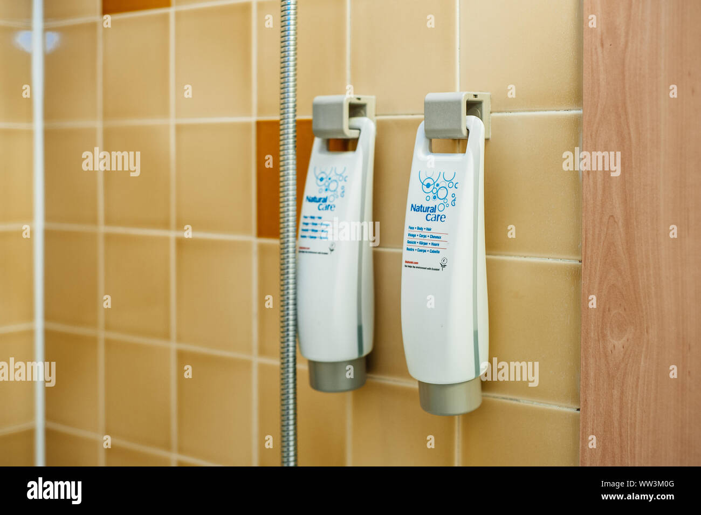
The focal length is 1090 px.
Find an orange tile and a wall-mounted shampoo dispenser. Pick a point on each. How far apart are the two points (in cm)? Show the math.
Orange tile: at (273, 172), depth ≈ 90.0 cm
Wall-mounted shampoo dispenser: at (446, 258), depth ≈ 75.1 cm
Offset in the image plane ≈ 14.8 cm
Depth offset = 90.0 - 75.1 = 14.9 cm
Distance = sqrt(offset in the image plane^2 + depth offset^2) = sqrt(14.8^2 + 14.9^2) = 21.0 cm
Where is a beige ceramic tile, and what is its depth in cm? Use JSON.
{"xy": [535, 325], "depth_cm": 78.6}
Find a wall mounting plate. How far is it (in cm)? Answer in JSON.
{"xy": [455, 114], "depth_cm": 75.4}
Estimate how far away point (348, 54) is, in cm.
85.4
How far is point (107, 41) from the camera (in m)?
1.000
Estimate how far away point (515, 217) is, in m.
0.788
